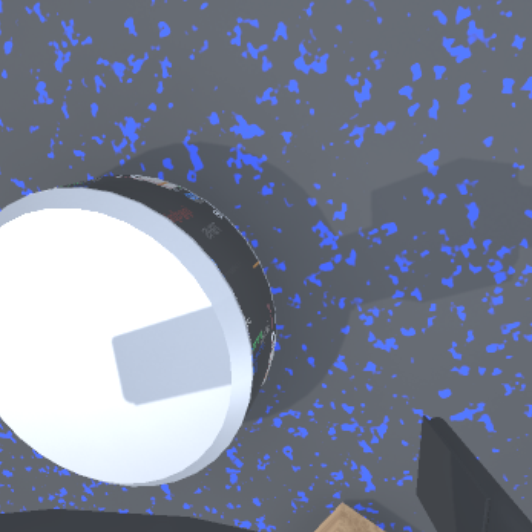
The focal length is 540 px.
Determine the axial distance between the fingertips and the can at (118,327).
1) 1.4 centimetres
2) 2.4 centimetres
2
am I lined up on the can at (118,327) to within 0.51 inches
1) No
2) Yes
1
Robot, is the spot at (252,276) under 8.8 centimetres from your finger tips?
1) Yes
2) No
1
